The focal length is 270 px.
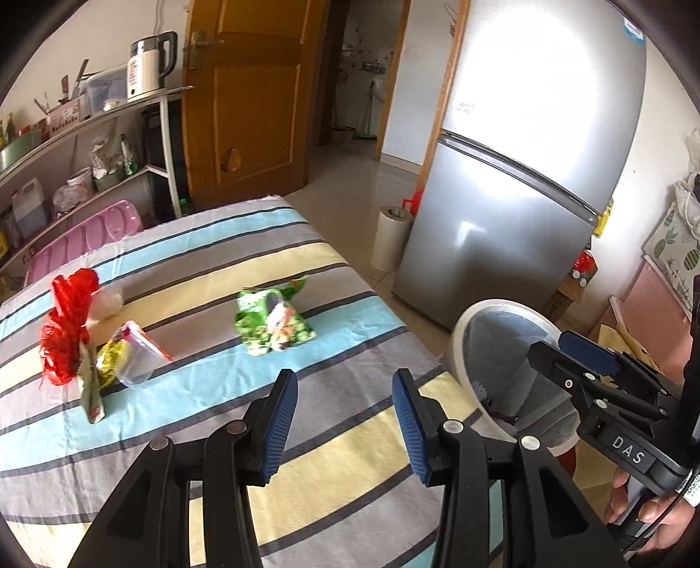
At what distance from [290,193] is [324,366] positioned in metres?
1.568

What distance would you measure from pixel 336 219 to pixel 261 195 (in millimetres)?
445

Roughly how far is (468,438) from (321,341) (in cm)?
16.6

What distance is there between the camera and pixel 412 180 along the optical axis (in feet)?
6.892

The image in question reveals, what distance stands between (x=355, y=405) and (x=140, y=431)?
168 mm

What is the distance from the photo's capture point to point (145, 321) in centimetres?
20.7

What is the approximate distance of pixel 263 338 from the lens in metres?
0.198

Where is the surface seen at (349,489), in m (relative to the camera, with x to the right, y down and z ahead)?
(0.002, 0.118, 0.144)

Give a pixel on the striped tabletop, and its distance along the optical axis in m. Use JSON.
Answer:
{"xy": [350, 481], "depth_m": 0.148}

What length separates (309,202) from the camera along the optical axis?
148.6 centimetres

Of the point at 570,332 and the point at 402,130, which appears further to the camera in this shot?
the point at 402,130

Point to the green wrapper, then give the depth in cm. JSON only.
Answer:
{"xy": [274, 323], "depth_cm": 19.8}

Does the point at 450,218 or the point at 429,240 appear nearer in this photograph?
the point at 450,218

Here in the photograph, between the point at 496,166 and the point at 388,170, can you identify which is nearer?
the point at 496,166

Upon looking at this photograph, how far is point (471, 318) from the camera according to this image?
1.077 ft

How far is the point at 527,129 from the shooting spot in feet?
1.372

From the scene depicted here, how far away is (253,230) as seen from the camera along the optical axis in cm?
32.6

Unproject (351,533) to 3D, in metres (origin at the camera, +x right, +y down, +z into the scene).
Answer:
(0.003, 0.141, 0.123)

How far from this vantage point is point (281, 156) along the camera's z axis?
1.300m
